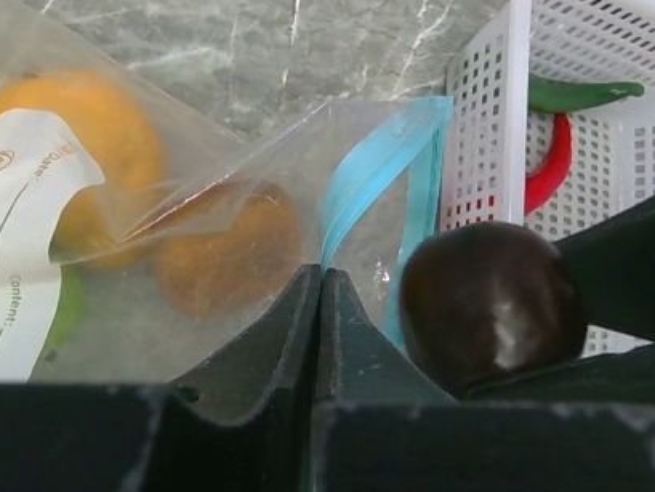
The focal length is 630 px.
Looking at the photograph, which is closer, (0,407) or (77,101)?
(0,407)

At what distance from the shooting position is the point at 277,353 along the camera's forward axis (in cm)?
9.3

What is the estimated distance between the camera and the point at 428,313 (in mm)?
201

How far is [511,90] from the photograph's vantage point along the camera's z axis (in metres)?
0.316

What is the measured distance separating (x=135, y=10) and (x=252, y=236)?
5.40 inches

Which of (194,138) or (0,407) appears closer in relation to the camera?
(0,407)

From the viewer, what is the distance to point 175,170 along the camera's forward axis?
11.93 inches

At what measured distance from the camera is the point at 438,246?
0.691 ft

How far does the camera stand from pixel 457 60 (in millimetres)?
413

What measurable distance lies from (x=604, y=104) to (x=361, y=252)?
0.258 meters

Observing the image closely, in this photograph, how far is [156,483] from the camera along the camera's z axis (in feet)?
0.121

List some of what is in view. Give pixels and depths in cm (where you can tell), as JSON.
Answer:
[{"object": "green pepper", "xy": [586, 93], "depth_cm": 45.2}, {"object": "clear zip-top bag", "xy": [34, 220]}]

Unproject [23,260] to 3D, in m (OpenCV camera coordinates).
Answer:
(-0.115, 0.005, 0.242)

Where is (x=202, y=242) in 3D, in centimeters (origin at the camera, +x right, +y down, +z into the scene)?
(-5.8, -0.2, 29.6)

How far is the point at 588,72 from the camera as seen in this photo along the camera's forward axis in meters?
0.452

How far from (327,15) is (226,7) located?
0.066 meters

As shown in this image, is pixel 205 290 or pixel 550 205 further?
pixel 550 205
